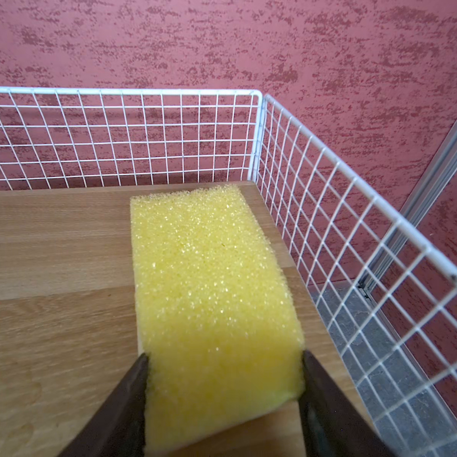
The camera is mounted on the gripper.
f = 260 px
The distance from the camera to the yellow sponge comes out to 11 cm.
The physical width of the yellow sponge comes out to 6 cm.
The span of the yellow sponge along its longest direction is 11 cm.
